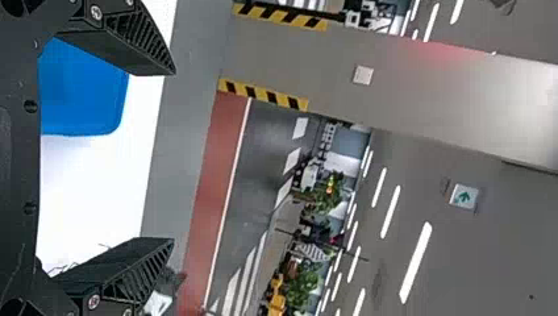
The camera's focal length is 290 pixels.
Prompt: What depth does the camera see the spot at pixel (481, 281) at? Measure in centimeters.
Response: about 252.0 centimeters

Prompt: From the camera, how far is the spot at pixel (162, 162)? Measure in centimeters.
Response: about 198.9 centimeters

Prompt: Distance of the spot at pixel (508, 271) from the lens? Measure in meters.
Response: about 2.229 meters

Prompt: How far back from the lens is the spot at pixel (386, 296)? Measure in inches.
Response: about 195.1 inches

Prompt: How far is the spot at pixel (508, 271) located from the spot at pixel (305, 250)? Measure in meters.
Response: about 9.468 meters

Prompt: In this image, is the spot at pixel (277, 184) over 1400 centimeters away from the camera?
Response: no

